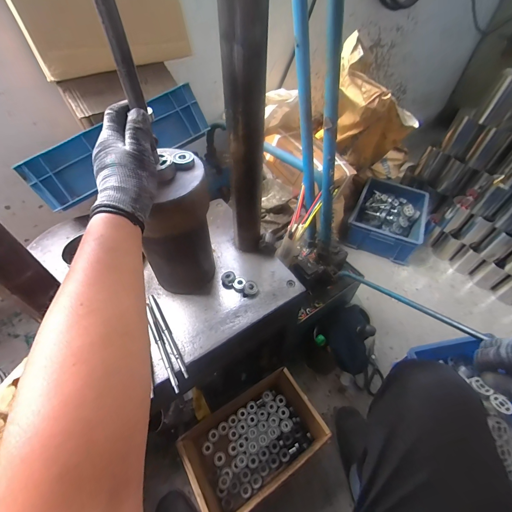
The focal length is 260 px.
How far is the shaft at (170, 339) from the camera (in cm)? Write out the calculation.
Edges: (149, 295), (188, 377)
Real size ≈ 17.2 cm
Apparent size = √((188 - 149)² + (377 - 295)²) = 91 px
Depth = focal length × real size / apparent size = 260 × 17.2 / 91 = 49.1 cm
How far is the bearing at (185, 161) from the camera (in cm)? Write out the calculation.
Edges: (172, 160), (194, 160)
Real size ≈ 3.6 cm
Apparent size = 194 - 172 = 22 px
Depth = focal length × real size / apparent size = 260 × 3.6 / 22 = 42.5 cm
